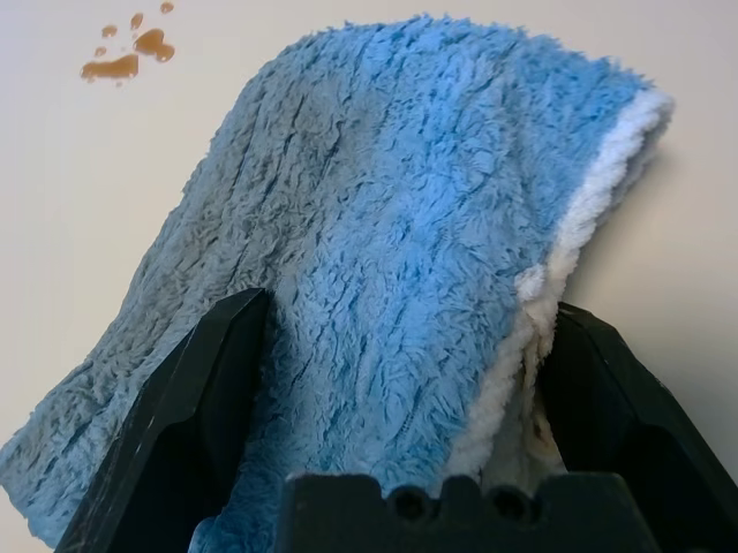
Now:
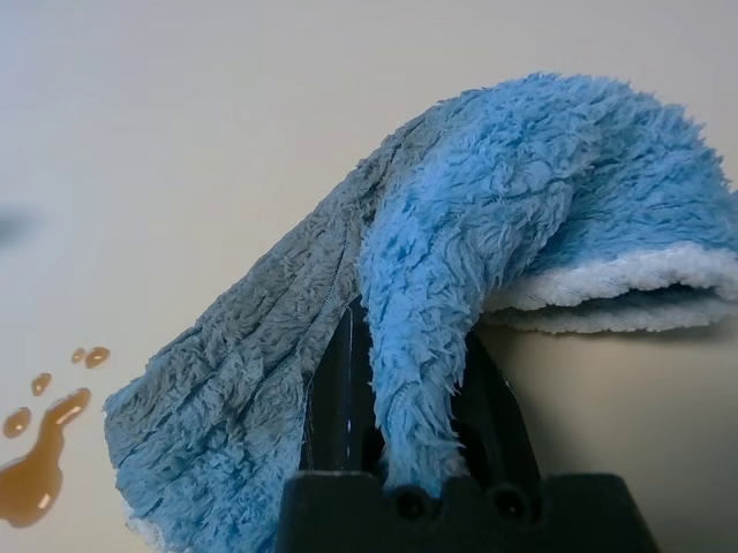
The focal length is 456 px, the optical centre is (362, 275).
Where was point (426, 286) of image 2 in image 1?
moved
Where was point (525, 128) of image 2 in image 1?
moved
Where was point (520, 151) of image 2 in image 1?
moved
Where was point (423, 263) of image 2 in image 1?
moved
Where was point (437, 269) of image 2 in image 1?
moved
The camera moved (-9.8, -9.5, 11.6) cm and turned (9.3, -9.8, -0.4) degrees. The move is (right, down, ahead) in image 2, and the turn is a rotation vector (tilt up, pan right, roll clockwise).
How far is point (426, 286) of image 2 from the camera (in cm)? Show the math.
Same point in image 1: it moved, so can't triangulate
Depth by eye ~ 8.3 cm
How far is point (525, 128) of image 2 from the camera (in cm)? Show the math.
Same point in image 1: it moved, so can't triangulate
Depth by eye ~ 9.5 cm
